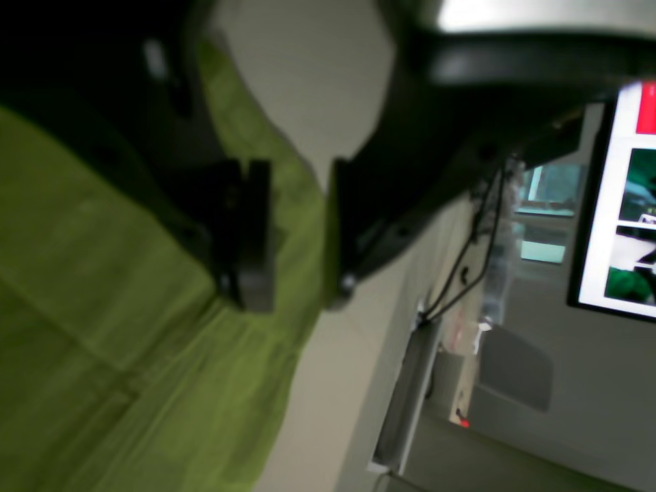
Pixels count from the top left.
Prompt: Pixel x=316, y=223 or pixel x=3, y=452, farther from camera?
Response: That would be pixel x=316, y=223.

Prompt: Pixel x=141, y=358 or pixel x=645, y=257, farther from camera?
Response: That would be pixel x=645, y=257.

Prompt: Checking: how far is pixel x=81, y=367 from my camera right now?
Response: Depth: 12.8 cm.

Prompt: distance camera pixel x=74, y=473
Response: Around 13.0 cm.

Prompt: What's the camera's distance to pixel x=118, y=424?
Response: The camera is 14.3 cm from pixel x=118, y=424.

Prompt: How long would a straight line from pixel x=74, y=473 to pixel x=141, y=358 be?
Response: Close to 4.4 cm.

